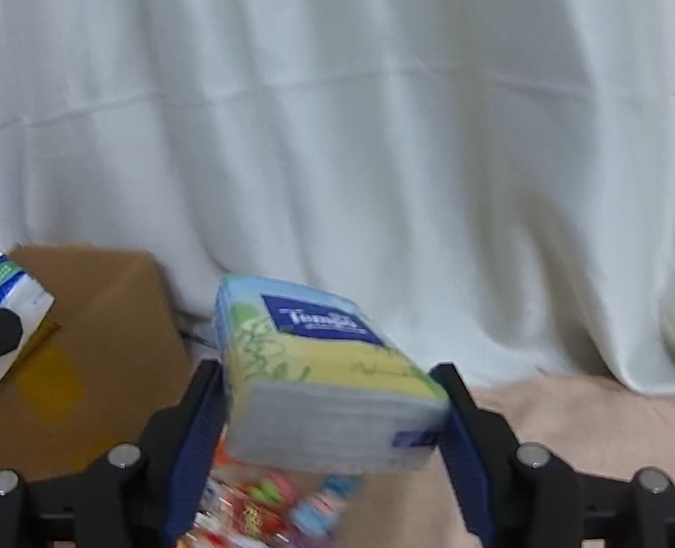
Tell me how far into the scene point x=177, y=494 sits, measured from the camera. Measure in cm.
7.2 centimeters.

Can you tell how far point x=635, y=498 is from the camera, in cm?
Roughly 6.1 centimeters.

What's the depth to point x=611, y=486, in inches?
It's roughly 2.7 inches from the lens.

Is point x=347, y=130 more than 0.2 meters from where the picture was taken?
Yes

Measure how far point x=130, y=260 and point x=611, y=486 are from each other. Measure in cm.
Close to 40.2 centimeters.

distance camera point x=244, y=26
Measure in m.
About 0.285 meters from the camera.

